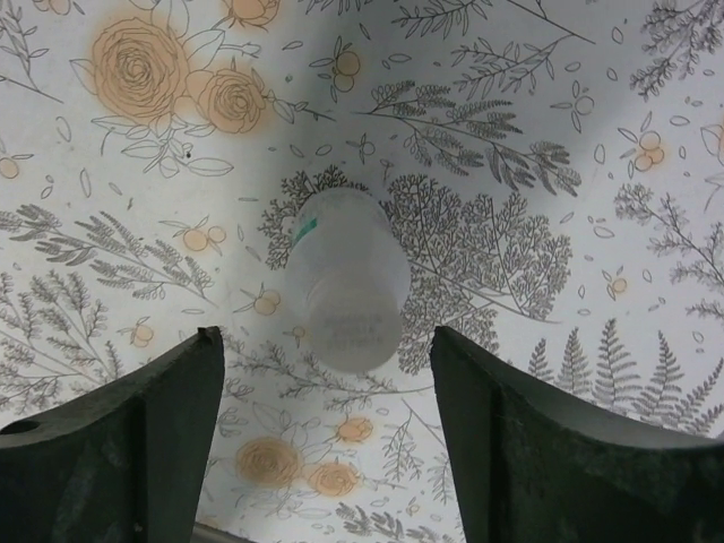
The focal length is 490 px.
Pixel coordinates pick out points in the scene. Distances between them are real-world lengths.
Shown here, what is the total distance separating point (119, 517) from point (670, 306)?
10.96 inches

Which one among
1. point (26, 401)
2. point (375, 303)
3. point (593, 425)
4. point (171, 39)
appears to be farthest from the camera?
point (26, 401)

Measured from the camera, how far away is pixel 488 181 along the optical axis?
0.233 meters

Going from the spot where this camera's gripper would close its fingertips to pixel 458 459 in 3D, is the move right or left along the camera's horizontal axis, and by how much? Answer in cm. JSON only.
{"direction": "right", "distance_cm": 3.4}

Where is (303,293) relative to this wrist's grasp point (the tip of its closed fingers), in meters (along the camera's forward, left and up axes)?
(0.006, 0.008, 0.013)

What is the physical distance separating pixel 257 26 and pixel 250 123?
39mm

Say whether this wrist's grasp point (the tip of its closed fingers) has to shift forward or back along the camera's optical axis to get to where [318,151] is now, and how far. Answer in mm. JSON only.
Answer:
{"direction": "forward", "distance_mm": 72}

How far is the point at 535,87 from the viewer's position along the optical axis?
0.219 metres

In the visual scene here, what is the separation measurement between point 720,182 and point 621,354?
9.8 cm

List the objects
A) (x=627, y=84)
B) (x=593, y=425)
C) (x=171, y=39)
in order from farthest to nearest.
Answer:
(x=627, y=84)
(x=171, y=39)
(x=593, y=425)

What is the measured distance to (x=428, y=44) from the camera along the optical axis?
0.685 ft

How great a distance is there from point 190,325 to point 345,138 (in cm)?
12.3

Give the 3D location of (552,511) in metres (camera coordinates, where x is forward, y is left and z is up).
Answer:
(0.069, -0.026, -0.034)

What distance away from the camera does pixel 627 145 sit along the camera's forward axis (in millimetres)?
232

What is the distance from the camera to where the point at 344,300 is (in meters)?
0.142

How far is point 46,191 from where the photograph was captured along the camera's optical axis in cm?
21.7

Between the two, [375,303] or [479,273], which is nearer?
[375,303]

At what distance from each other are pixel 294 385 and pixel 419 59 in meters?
0.174

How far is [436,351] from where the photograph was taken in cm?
14.5

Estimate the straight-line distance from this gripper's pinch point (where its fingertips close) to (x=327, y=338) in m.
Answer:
0.005

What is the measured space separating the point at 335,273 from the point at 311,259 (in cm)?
1.5

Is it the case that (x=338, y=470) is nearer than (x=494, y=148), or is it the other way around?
(x=494, y=148)

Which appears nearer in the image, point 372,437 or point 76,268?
point 76,268

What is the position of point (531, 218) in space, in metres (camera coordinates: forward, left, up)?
(0.242, -0.081, 0.025)

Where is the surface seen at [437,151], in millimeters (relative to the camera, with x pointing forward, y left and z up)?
(226, -34, 55)

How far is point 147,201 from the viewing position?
8.76 inches

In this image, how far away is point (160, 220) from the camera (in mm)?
227
